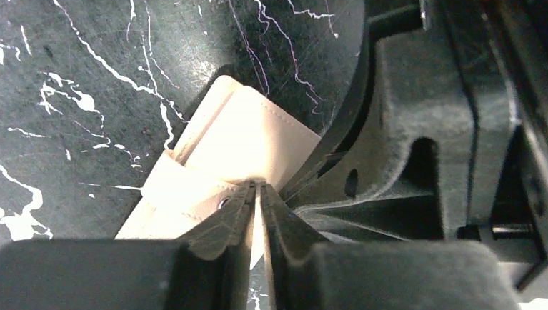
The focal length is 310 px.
point x=108, y=193 observed depth (centimetres): 13.6
3D distance between point x=292, y=153 and point x=524, y=123 (centimetres): 10.7
point x=524, y=123 depth estimate (centimetres): 4.6
direct distance point x=176, y=157–point x=108, y=193 (centimetres): 3.5
measured depth of point x=426, y=89 (centimetres): 4.9
est. distance point x=545, y=56 to point x=426, y=89 (centimetres): 1.9
point x=176, y=157 range from camera (centimetres): 13.6
range to point x=301, y=176 (centimetres): 12.8
